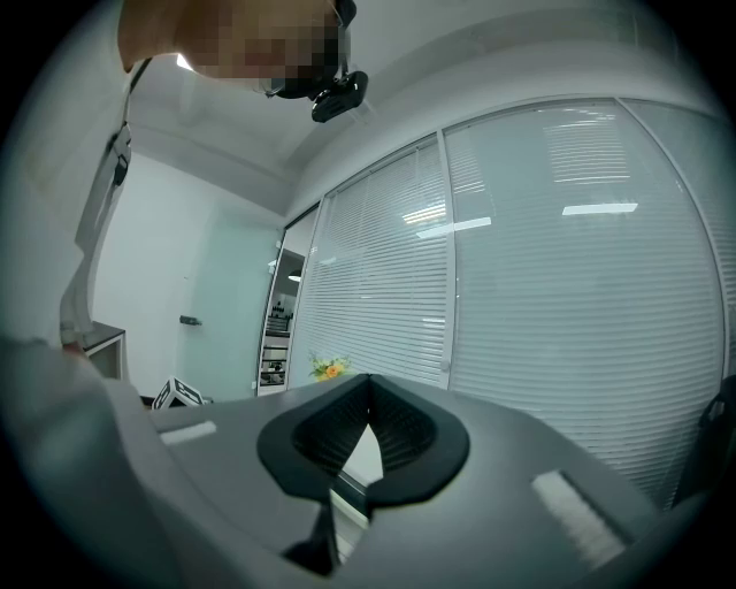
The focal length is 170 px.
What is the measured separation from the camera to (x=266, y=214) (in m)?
1.905

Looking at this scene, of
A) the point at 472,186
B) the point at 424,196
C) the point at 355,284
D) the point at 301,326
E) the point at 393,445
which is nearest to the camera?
the point at 393,445

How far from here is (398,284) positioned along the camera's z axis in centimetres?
73.9

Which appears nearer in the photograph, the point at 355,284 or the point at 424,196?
the point at 424,196

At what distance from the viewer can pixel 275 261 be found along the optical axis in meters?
1.986

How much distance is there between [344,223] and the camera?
1.138 meters

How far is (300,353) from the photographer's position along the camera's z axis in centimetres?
110.5

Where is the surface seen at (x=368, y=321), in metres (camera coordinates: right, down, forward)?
(-0.004, 0.148, 0.798)

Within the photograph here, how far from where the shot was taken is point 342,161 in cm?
142.7

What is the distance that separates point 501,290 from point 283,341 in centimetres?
232.7

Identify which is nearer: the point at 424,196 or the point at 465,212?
the point at 465,212

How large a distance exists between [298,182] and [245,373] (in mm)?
2599

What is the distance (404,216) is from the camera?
80.8 centimetres

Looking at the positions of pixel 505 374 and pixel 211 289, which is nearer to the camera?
pixel 505 374

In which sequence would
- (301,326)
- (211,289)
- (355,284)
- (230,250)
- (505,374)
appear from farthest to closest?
(230,250) → (211,289) → (301,326) → (355,284) → (505,374)

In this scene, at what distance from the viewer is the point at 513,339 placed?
1.327 ft

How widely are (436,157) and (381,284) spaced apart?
2.452 ft

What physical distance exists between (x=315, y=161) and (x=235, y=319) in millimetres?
2217

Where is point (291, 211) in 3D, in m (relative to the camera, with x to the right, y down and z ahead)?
(-0.976, -0.988, 1.964)

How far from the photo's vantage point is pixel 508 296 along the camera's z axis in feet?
1.445

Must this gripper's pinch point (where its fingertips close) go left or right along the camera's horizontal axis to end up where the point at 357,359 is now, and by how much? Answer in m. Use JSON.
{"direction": "left", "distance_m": 0.051}

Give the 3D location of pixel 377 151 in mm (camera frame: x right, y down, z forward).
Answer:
(63, -1041, 1101)

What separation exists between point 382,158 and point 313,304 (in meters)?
1.106

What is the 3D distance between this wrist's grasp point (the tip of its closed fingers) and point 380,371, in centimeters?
65.1

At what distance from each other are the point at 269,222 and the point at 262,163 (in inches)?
36.49

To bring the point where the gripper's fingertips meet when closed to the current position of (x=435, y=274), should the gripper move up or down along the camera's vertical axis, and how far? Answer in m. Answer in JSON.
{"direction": "up", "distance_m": 0.112}

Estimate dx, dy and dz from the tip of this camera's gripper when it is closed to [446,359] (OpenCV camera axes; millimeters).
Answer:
(258, 173, 407)
